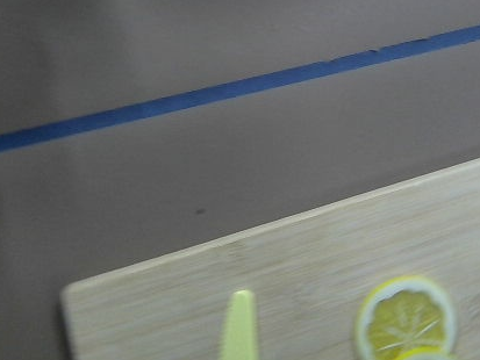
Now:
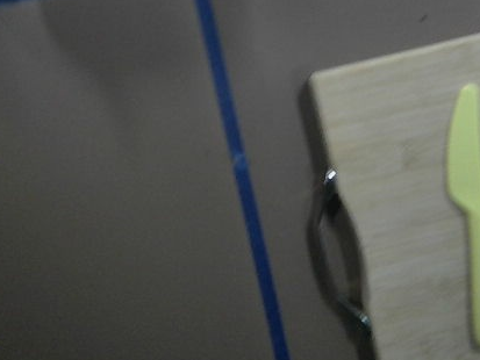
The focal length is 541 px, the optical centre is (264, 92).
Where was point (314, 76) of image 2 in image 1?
[64, 290]
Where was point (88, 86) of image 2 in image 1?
out of view
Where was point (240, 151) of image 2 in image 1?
out of view
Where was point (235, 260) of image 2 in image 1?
out of view
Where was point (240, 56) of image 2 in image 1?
out of view
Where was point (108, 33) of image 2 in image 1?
out of view
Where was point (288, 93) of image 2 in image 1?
[43, 307]
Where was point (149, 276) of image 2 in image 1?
out of view
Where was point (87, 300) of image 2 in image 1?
out of view
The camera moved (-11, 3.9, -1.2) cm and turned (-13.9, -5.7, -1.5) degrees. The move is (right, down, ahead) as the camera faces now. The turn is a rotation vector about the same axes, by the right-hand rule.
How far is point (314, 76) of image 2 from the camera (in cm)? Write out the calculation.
In image 1: (64, 290)
Lens distortion: small
With the camera's turn undone = (64, 290) rotated by (13.9, 5.7, 1.5) degrees = (129, 143)
Disparity in x = 129 − 314 = -185 px
Pixels from centre = 129 − 264 = -135 px
Depth = (focal length × move right − pixels from centre × move ahead) ÷ disparity = (541 × (-11) − (-135) × (-1.2)) ÷ (-185) = (-5951 − 162) ÷ (-185) = -6113 ÷ (-185) = 33.0 cm
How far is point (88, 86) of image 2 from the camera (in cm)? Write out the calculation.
In image 1: out of view, so can't triangulate
Estimated depth ≈ 33.9 cm
